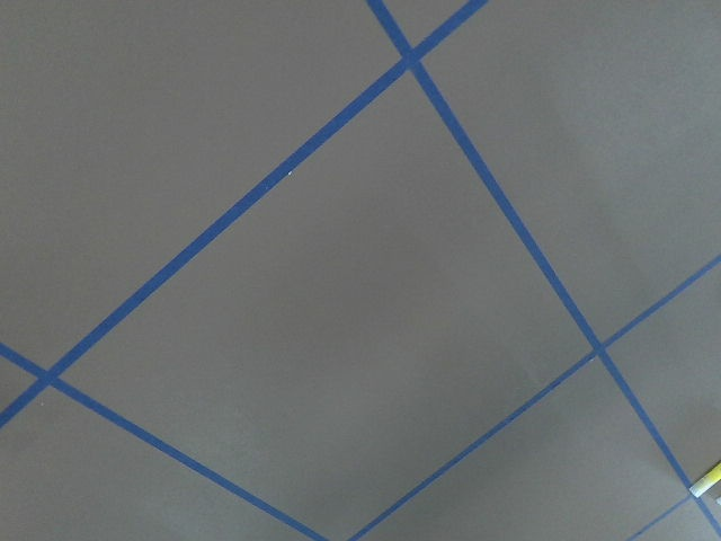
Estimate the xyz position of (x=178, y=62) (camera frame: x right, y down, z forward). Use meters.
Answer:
(-0.127, -0.147, 0.366)

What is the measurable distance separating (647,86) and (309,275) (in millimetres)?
345

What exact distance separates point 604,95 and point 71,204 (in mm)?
447

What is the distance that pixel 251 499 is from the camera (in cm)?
57.5

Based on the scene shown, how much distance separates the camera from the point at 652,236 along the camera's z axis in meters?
0.545

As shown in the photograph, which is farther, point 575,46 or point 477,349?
point 477,349

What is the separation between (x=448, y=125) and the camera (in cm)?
43.5

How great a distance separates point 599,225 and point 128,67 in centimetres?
44.1

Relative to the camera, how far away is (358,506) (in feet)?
2.045

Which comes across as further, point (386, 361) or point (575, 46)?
point (386, 361)

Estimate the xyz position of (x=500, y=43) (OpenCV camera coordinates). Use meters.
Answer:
(0.111, -0.182, 0.414)

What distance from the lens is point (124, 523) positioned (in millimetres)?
545

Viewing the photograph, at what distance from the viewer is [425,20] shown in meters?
0.393

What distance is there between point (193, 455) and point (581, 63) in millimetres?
513

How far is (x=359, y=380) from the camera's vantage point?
0.536 m

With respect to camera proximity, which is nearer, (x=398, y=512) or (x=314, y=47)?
(x=314, y=47)

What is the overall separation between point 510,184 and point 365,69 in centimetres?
17.1

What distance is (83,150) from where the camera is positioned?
376 millimetres

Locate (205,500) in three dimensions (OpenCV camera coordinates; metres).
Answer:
(-0.166, 0.244, 0.559)

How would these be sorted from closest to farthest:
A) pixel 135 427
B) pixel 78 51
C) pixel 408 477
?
pixel 78 51 → pixel 135 427 → pixel 408 477

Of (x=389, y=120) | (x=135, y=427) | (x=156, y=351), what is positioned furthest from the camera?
(x=135, y=427)

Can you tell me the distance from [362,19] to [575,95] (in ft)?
0.652

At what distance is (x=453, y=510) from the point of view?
670 millimetres
